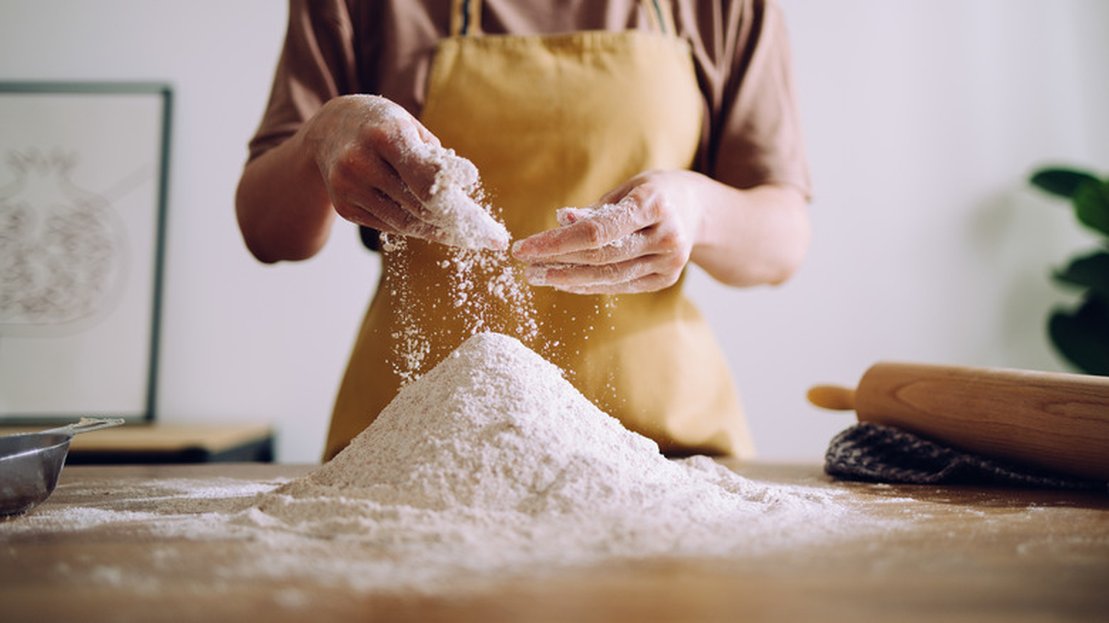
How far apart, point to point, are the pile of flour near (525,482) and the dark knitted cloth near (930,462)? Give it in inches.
Best guess: 14.9 in.
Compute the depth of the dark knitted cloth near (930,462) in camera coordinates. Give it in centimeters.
Close to 74.6 cm.
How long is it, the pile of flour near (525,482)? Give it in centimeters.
Somewhere around 36.4 cm.
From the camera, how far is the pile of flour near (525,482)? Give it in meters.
Roughly 0.548 m from the viewpoint.
